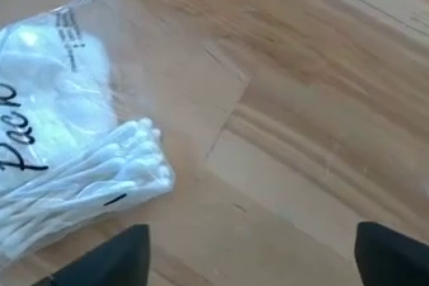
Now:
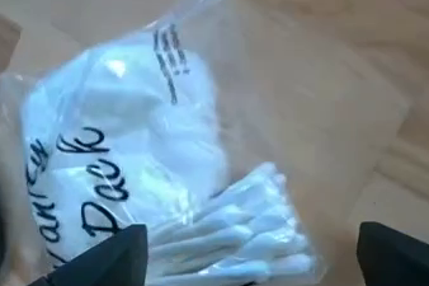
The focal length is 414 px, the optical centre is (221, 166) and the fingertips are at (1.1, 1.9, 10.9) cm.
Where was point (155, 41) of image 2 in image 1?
[57, 20]
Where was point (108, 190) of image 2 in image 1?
[18, 135]
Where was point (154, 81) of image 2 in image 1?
[58, 53]
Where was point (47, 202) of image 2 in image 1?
out of view
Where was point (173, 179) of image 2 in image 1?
[71, 128]
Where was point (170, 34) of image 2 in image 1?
[69, 16]
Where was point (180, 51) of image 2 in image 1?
[77, 28]
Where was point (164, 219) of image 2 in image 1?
[62, 158]
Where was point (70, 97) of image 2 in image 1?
out of view
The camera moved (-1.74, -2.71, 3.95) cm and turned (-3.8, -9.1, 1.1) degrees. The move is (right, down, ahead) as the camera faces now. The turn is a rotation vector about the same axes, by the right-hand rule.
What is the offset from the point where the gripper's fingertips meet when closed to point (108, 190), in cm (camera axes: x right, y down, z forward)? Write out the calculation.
Match in image 1: (18, 135)
Lens distortion: small
With the camera's turn undone = (18, 135) rotated by (3.8, 9.1, -1.1) degrees = (92, 113)
Parallax in y = 113 - 190 = -77 px
Pixels from centre = 113 - 166 = -53 px
Depth = (focal length * move down - pixels from centre * move ahead) / parallax = (414 * (-2.71) - (-53) * 3.95) / (-77) = (-1121.94 - (-209.35)) / (-77) = -912.59 / (-77) = 11.9 cm
Right of the camera = (x - centre x) * depth / focal length = (108 - 221) * 11.9 / 414 = -3.2 cm
Down from the camera = (y - centre y) * depth / focal length = (190 - 166) * 11.9 / 414 = 0.7 cm
From the fingertips = (right, down, depth) - fingertips = (-3.2, 0.7, 11.9) - (1.1, 1.9, 10.9) = (-4.3, -1.2, 1.0) cm
Between the fingers? maybe
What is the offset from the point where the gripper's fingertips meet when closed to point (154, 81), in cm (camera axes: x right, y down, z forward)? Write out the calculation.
Match in image 1: (58, 53)
Lens distortion: small
With the camera's turn undone = (58, 53) rotated by (3.8, 9.1, -1.1) degrees = (125, 32)
Parallax in y = 32 - 81 = -49 px
Pixels from centre = 32 - 166 = -134 px
Depth = (focal length * move down - pixels from centre * move ahead) / parallax = (414 * (-2.71) - (-134) * 3.95) / (-49) = (-1121.94 - (-529.3)) / (-49) = -592.64 / (-49) = 12.1 cm
Right of the camera = (x - centre x) * depth / focal length = (154 - 221) * 12.1 / 414 = -2.0 cm
Down from the camera = (y - centre y) * depth / focal length = (81 - 166) * 12.1 / 414 = -2.5 cm
From the fingertips = (right, down, depth) - fingertips = (-2.0, -2.5, 12.1) - (1.1, 1.9, 10.9) = (-3.1, -4.4, 1.2) cm
Between the fingers? no
